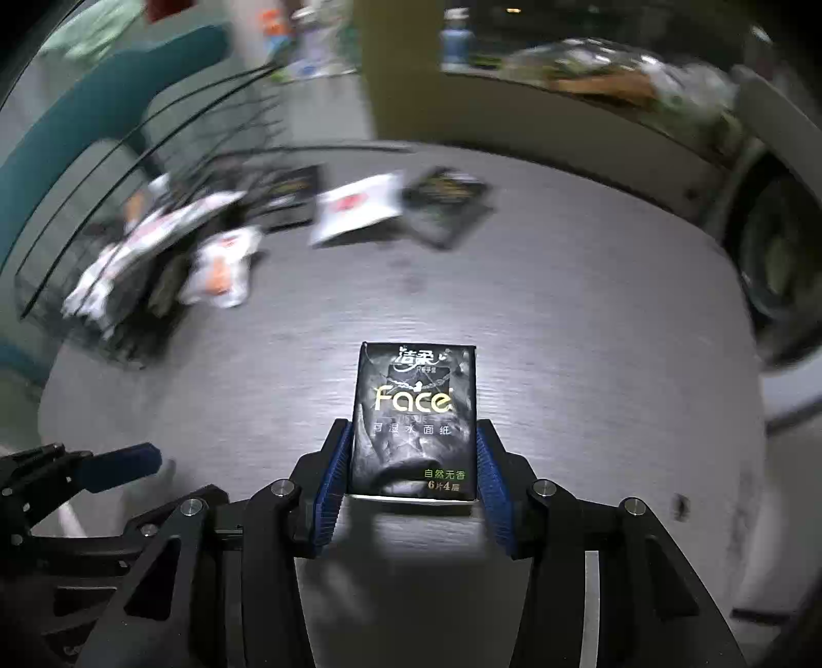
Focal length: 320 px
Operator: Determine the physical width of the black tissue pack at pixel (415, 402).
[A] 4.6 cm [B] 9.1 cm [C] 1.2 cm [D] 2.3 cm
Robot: A
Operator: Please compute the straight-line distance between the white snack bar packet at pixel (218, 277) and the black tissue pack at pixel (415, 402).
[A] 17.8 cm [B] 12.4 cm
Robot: A
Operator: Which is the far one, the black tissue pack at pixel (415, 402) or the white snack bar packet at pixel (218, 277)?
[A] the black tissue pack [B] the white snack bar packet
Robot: B
